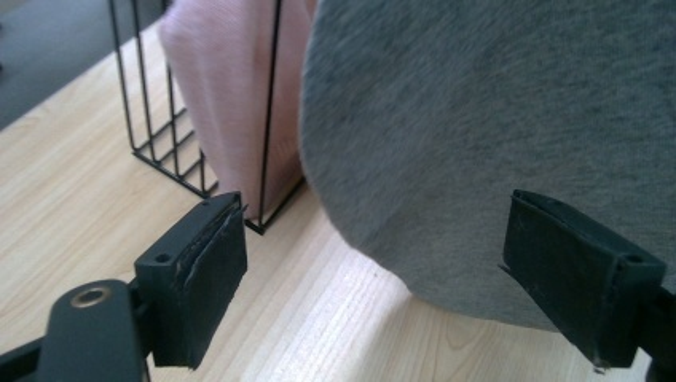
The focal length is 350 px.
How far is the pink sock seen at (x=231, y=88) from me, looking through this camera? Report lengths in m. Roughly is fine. Approximately 0.18 meters.
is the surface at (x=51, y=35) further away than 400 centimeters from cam No.
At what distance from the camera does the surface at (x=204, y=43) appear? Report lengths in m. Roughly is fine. Approximately 0.16 meters.
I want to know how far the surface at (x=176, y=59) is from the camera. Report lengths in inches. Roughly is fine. Approximately 7 inches.
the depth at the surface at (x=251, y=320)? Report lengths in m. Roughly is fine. Approximately 0.24 meters.
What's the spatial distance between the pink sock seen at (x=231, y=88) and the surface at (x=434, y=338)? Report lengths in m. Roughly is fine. Approximately 0.20 meters.
